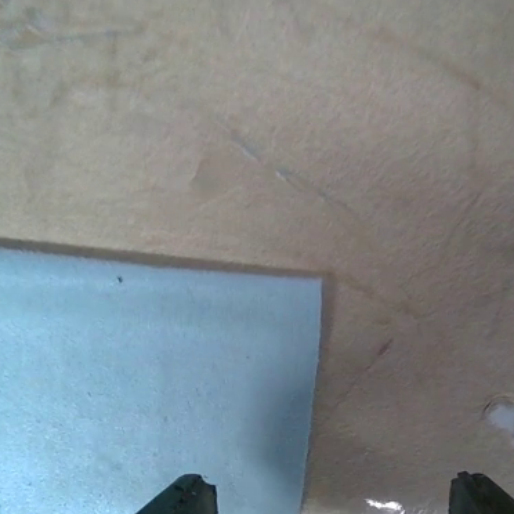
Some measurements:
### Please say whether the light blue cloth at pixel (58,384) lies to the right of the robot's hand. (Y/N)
N

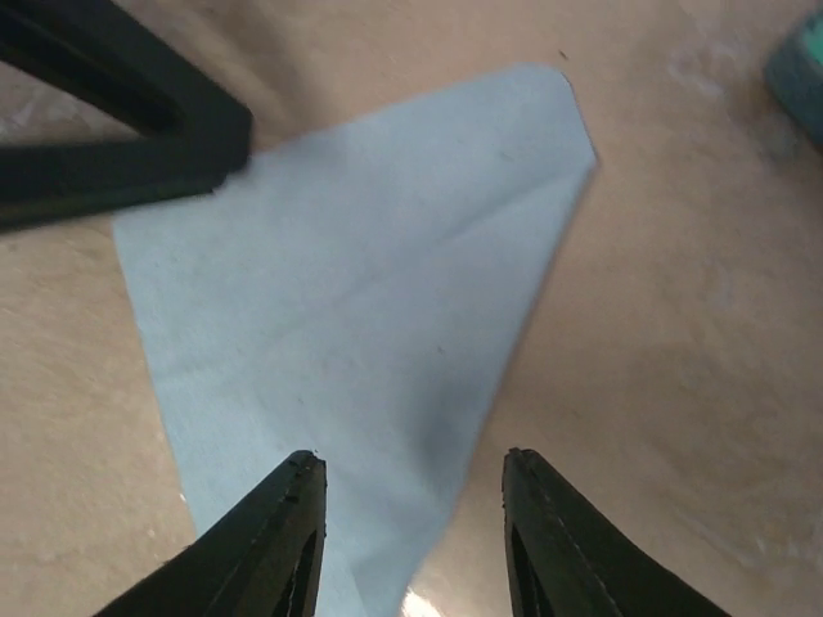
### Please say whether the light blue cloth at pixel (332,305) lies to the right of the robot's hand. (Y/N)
N

